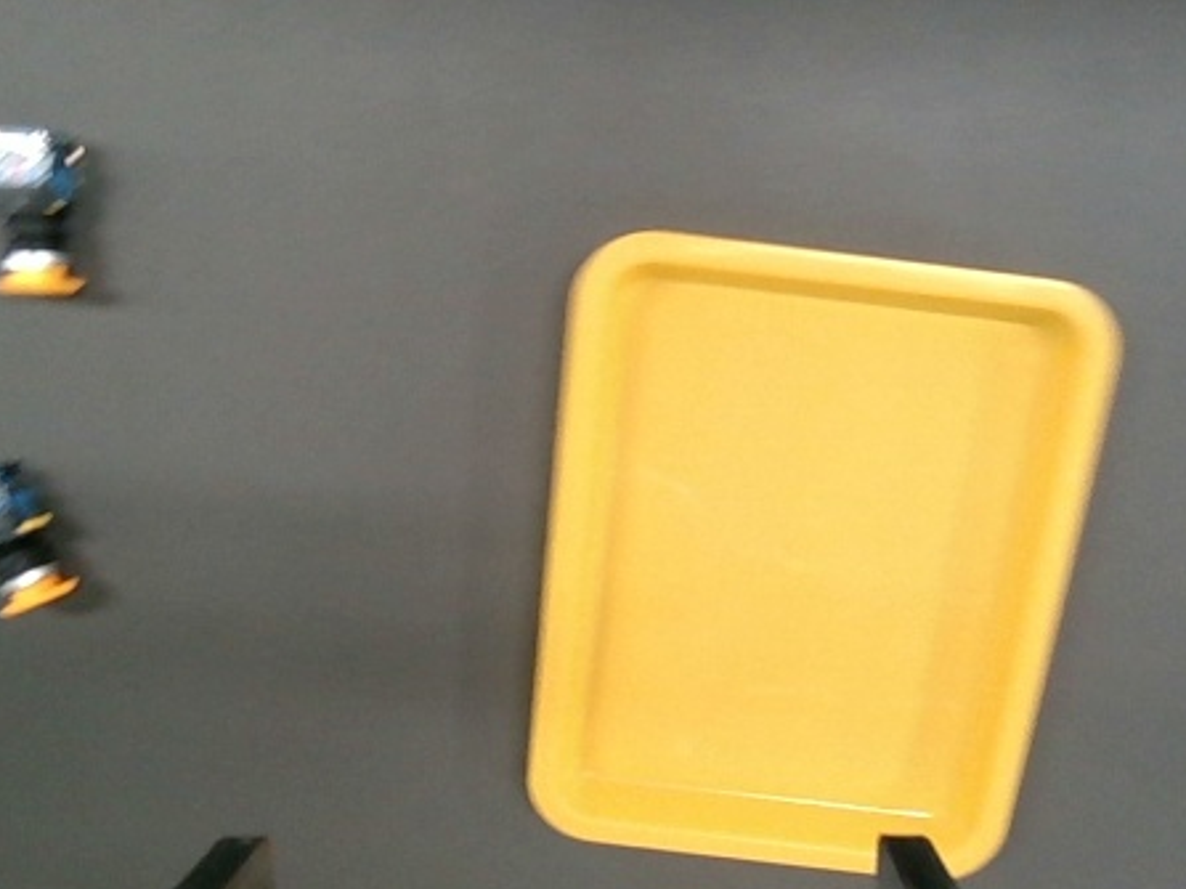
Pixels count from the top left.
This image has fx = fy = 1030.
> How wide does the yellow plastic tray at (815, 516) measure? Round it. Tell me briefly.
Roughly 10 inches.
